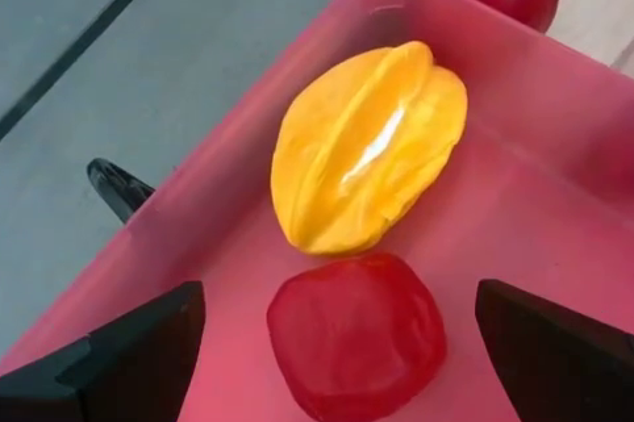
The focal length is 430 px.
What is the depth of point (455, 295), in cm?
19.2
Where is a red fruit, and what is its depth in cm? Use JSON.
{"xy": [357, 334], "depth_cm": 13.8}
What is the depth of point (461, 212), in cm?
20.1
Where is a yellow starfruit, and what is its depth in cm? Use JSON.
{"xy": [368, 143], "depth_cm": 16.4}
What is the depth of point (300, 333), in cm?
14.3
